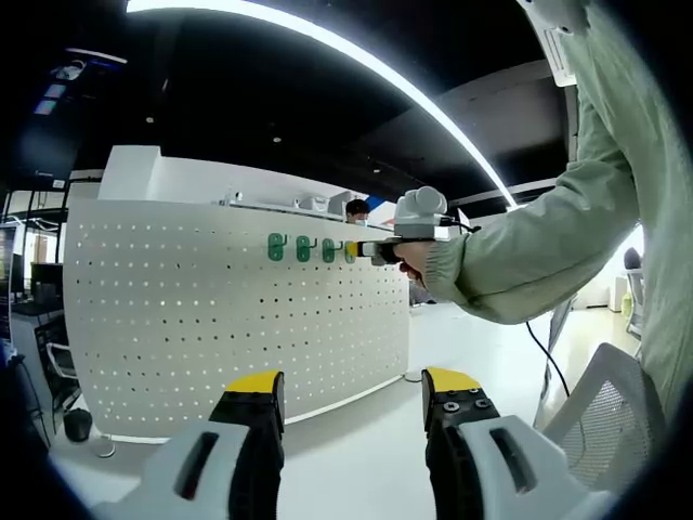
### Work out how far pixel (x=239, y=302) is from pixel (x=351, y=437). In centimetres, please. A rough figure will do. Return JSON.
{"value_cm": 28}

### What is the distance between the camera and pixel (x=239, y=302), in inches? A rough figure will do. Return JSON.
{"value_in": 12}

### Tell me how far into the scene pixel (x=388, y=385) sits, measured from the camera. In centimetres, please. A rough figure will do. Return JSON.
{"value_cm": 50}

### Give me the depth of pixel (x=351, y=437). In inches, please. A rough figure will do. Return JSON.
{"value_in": 12}

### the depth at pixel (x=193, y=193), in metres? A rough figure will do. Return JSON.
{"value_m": 2.21}

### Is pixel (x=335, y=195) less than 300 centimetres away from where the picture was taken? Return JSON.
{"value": false}

